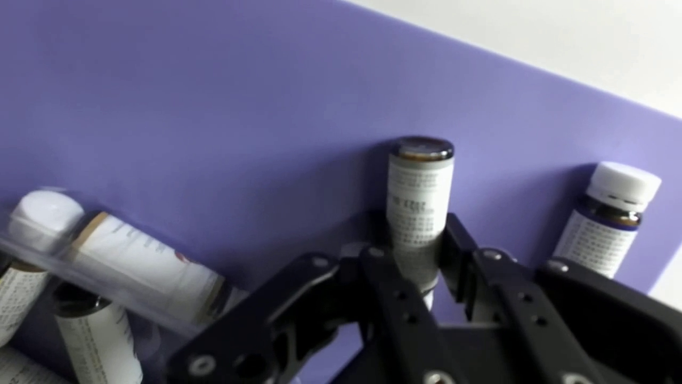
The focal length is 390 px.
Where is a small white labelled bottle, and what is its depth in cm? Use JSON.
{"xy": [419, 194], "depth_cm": 14.5}
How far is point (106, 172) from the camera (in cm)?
15.7
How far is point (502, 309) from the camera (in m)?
0.10
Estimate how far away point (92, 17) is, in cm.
13.6
